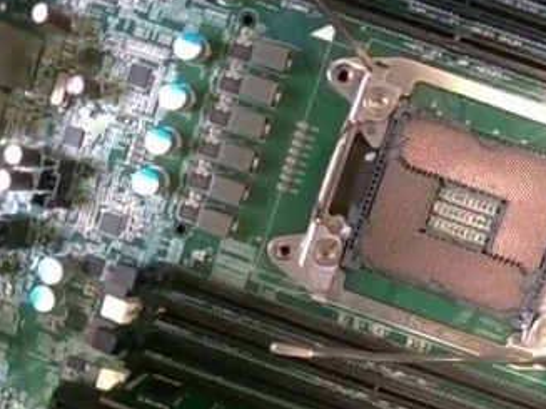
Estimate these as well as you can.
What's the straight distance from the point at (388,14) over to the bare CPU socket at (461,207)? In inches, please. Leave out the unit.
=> 2.4
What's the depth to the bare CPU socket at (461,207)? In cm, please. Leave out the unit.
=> 19.4
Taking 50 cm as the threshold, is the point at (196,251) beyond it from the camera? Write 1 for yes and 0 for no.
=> 0
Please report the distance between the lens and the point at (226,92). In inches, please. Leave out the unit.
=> 8.0
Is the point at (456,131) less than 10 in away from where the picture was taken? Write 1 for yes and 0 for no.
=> 1
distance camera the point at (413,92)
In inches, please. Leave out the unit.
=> 7.6
